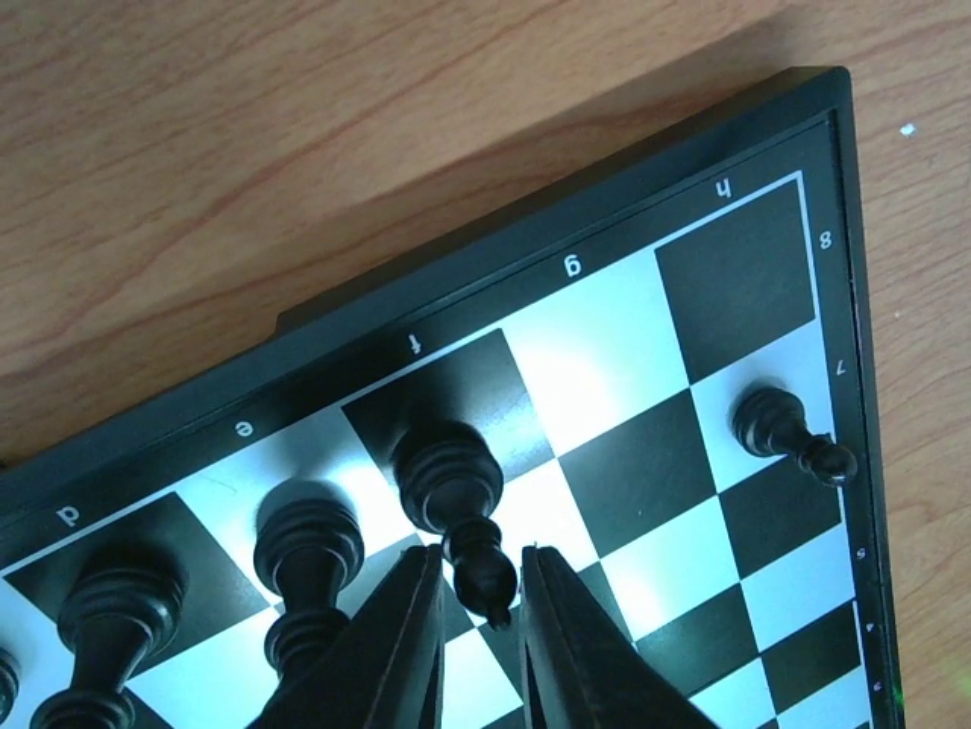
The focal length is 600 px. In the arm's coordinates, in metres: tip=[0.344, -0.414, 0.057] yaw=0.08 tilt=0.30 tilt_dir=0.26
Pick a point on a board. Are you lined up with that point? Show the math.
Board: at (592, 325)
Spot straight below the gripper: (484, 581)
Error right in the picture ≈ 0.028 m
Error up in the picture ≈ 0.033 m
Picture right, in the arm's axes = (cos(yaw), sin(yaw)) = (cos(0.08), sin(0.08)) = (0.997, 0.080)
Picture up, in the arm's axes = (-sin(yaw), cos(yaw)) = (-0.080, 0.997)
Move = error right × picture right + error up × picture up = 0.028 × (0.997, 0.080) + 0.033 × (-0.080, 0.997) = (0.025, 0.035) m
New position = tip + move = (0.344, -0.414) + (0.025, 0.035) = (0.369, -0.379) m
Distance to move = √(0.025² + 0.035²) = 0.043 m
Lined up (within 0.02 m)? 0.043 ≥ 0.02, so no
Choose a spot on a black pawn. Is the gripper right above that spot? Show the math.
Black pawn: at (769, 413)
Spot straight below the gripper: (484, 581)
Error right in the picture ≈ 0.068 m
Error up in the picture ≈ 0.012 m
Picture right, in the arm's axes = (cos(yaw), sin(yaw)) = (cos(0.08), sin(0.08)) = (0.997, 0.080)
Picture up, in the arm's axes = (-sin(yaw), cos(yaw)) = (-0.080, 0.997)
Move = error right × picture right + error up × picture up = 0.068 × (0.997, 0.080) + 0.012 × (-0.080, 0.997) = (0.067, 0.017) m
New position = tip + move = (0.344, -0.414) + (0.067, 0.017) = (0.411, -0.397) m
Distance to move = √(0.067² + 0.017²) = 0.069 m
Lined up (within 0.02 m)? 0.069 ≥ 0.02, so no
